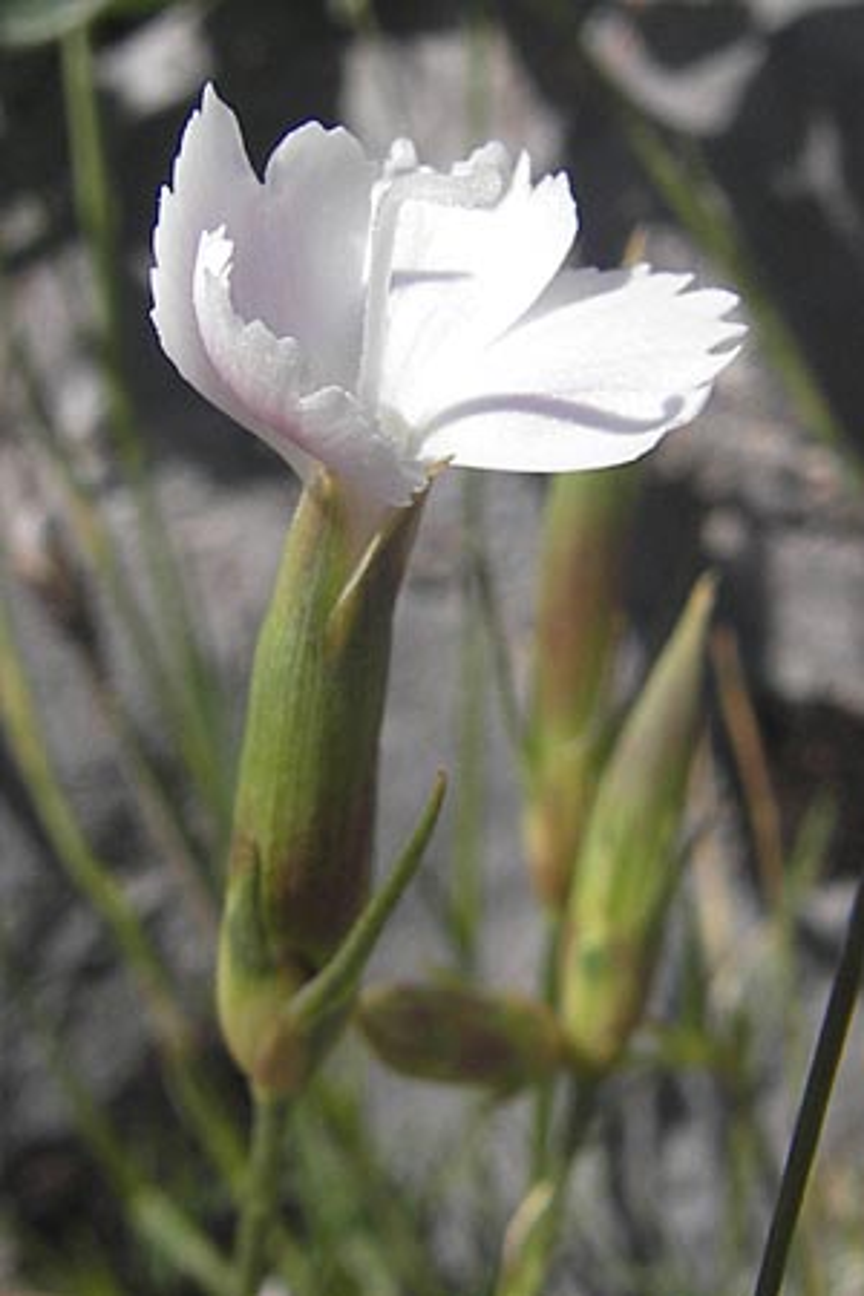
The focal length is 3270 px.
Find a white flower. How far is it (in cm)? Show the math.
Location: (413, 312)
Edges: (159, 243), (707, 393)
Apparent size = sqrt((707 - 159)^2 + (393 - 243)^2) = 568 px
Physical size: about 2.0 cm
Distance = focal length * physical size / apparent size = 3270 * 2.0 / 568 = 11.5 cm
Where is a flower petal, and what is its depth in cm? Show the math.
Location: (182, 228)
Edges: (185, 378), (211, 87)
Apparent size = sqrt((211 - 185)^2 + (378 - 87)^2) = 292 px
Physical size: about 1.0 cm
Distance = focal length * physical size / apparent size = 3270 * 1.0 / 292 = 11.2 cm
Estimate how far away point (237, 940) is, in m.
0.128
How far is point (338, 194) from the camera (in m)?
0.120
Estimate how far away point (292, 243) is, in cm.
11.8
